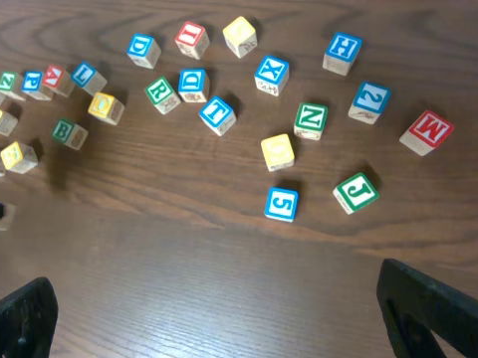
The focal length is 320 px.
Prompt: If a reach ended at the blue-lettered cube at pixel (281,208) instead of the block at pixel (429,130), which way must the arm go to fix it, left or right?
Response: Right.

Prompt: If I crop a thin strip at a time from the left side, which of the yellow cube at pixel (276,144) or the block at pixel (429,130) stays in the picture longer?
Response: The block.

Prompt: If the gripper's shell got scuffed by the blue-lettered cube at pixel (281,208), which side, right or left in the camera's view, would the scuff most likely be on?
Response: Right.

